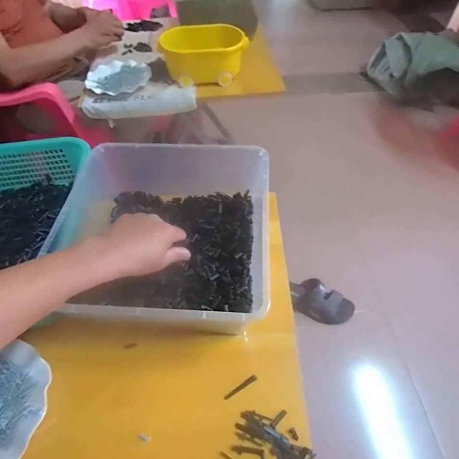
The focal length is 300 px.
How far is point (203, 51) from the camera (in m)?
0.809
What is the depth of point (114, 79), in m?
0.875
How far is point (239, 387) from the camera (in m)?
0.413
